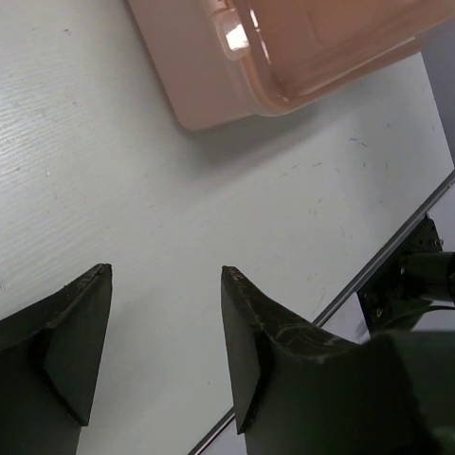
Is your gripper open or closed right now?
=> Your gripper is open, with a wide gap between its fingers.
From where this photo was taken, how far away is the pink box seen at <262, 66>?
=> 8.5 inches
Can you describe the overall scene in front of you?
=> Two dark gripper fingers reach in from the bottom over a pale, lightly marked tabletop. A pinkish plastic container sits at the top of the view. Beyond the table's edge on the right, some black equipment is partly visible.
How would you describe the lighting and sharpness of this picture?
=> Dim, soft lighting and slightly blurry.
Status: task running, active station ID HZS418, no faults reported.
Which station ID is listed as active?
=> The active station ID is HZS418.
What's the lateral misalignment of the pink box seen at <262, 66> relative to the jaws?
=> right by 2.1 inches
